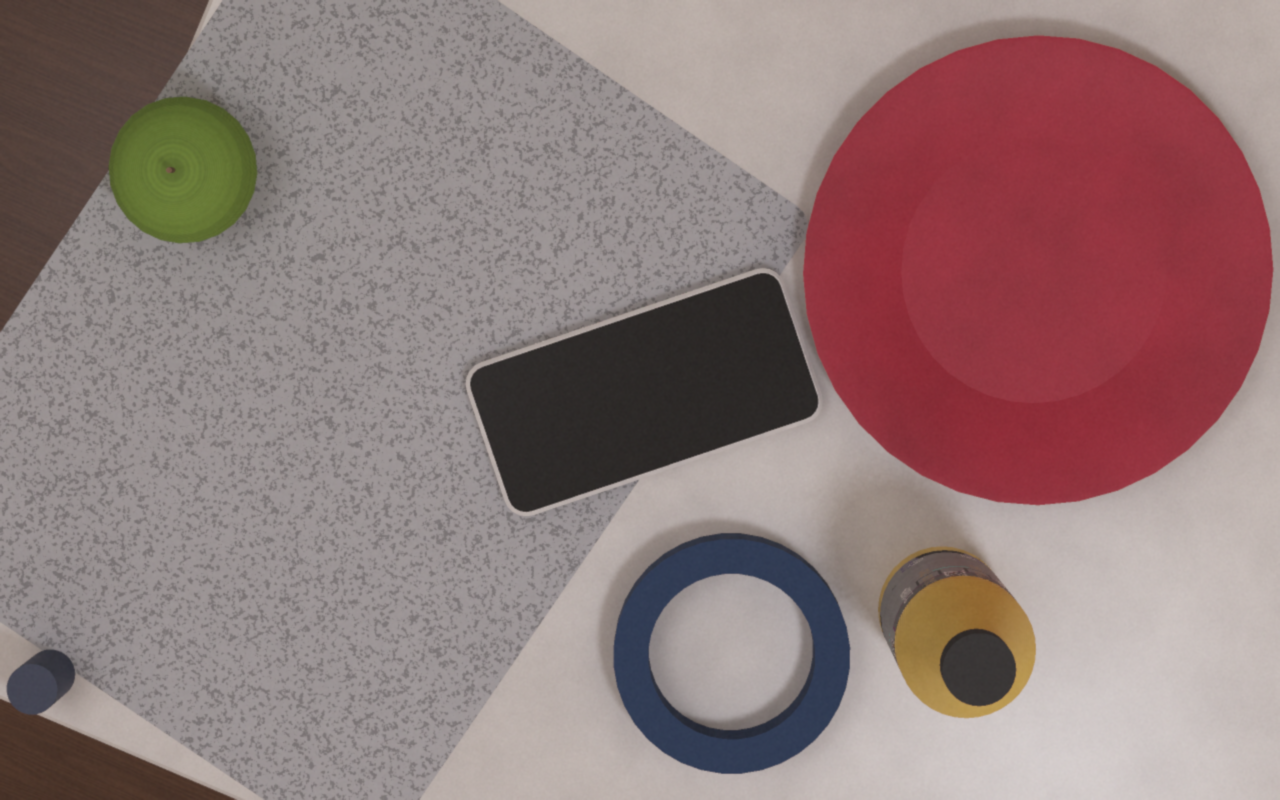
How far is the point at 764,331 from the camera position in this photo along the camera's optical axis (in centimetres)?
143.1

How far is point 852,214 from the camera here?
1.421m

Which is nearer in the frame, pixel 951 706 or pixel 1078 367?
pixel 951 706

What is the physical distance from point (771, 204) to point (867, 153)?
0.168 ft

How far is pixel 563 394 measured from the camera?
4.703ft

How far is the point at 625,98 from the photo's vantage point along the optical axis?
143.2 centimetres

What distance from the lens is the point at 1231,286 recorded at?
1.422 metres

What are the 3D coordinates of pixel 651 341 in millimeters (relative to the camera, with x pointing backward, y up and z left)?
(-1431, 27, -5)

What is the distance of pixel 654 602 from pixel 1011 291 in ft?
0.709

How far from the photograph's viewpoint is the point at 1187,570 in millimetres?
1446

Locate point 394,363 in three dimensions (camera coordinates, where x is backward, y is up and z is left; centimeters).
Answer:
(-144.1, 1.7, 11.3)

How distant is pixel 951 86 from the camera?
1.415m

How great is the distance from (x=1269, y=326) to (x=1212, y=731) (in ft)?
0.620

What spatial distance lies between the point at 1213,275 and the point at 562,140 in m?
0.302

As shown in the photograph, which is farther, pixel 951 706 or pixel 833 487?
pixel 833 487

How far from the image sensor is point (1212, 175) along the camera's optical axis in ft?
4.651
